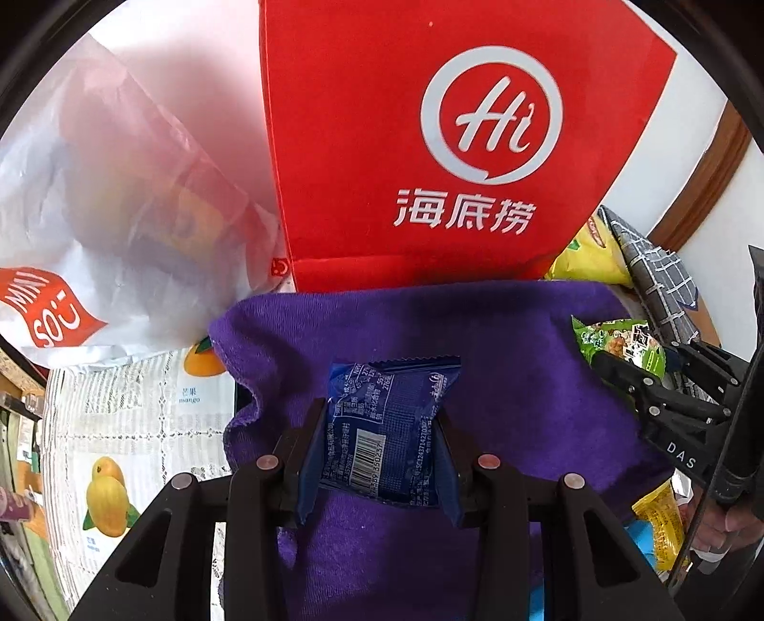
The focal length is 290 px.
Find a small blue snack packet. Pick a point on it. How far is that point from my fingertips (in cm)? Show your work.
Where the fingertips would meet: at (375, 408), depth ≈ 13.1 cm
Small blue snack packet: at (383, 406), depth ≈ 10.0 cm
Forward = object depth − fingertip depth = 10.0 − 13.1 = -3.1 cm
Right of the fingertips ≈ 0.3 cm
Down from the fingertips ≈ -0.9 cm
Straight-line distance = √(forward² + right² + down²) = √((-3.1)² + 0.3² + (-0.9)²) = 3.2 cm
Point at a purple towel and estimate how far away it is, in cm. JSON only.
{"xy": [526, 393], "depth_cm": 19.5}
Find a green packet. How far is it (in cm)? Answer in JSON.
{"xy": [627, 339], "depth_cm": 13.9}
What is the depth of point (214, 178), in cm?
14.7
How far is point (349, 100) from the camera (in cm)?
9.8
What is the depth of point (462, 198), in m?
0.15
